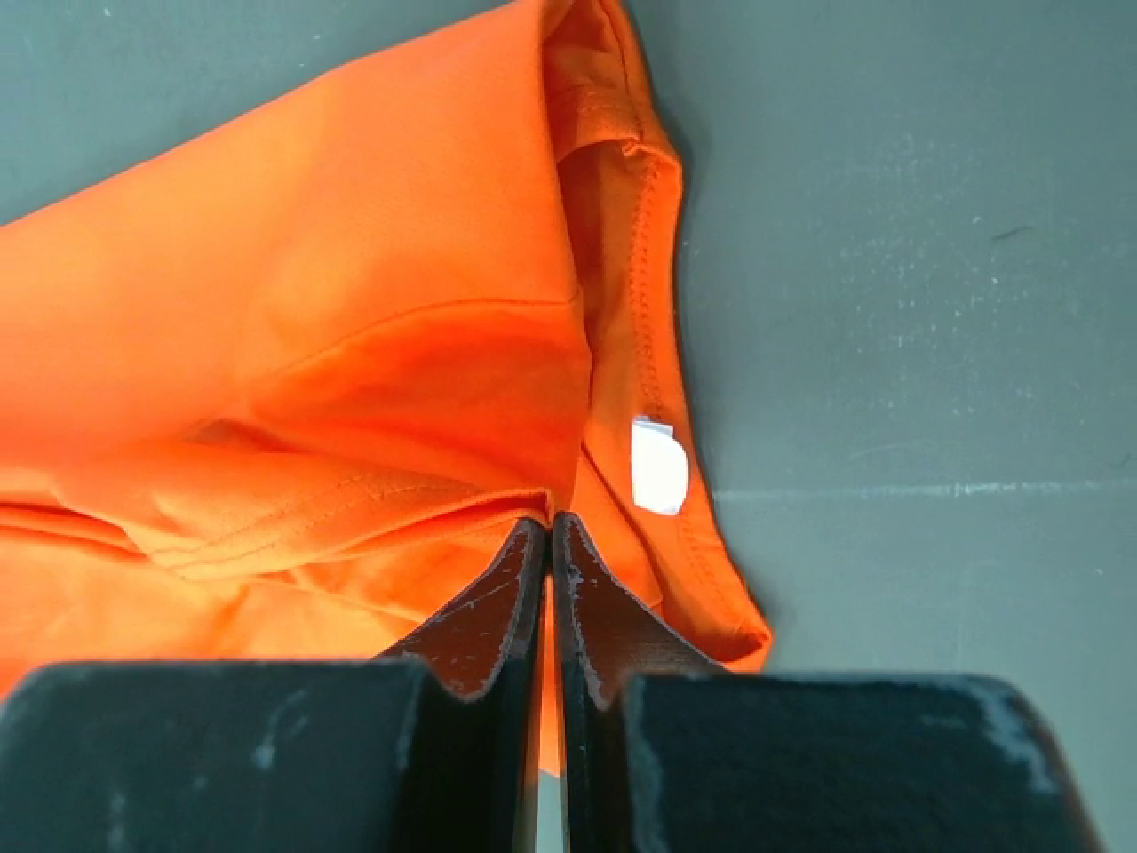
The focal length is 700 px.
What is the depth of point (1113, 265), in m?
0.163
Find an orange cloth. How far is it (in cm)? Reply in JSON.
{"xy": [352, 333], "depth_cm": 20.7}
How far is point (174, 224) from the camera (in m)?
0.225
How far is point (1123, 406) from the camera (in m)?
0.171
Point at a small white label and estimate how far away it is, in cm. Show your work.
Position in the image: (661, 471)
Edges: (659, 423), (659, 514)
Size in pixels = 514 − 423 = 91 px
Actual size ≈ 2.7 cm
Depth = focal length × actual size ÷ size in pixels = 700 × 2.7 ÷ 91 = 20.8 cm
